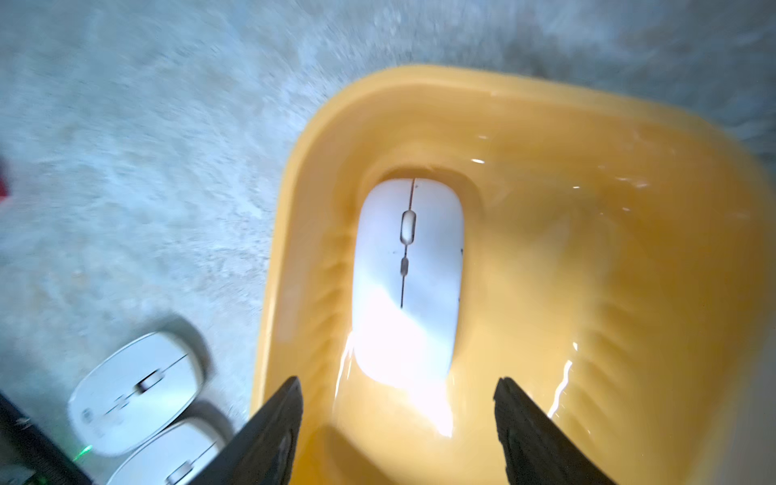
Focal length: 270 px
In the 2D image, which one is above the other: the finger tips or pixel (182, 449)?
In the 2D image, the finger tips are above pixel (182, 449).

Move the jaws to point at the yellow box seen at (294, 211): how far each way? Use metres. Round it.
Move the gripper 0.04 m to the left and 0.05 m up.

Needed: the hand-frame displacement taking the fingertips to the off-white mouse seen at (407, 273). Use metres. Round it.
Shift 0.01 m to the right, 0.01 m up and 0.05 m forward.

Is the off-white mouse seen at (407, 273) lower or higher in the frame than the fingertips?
In the frame, the off-white mouse seen at (407, 273) appears higher than the fingertips.

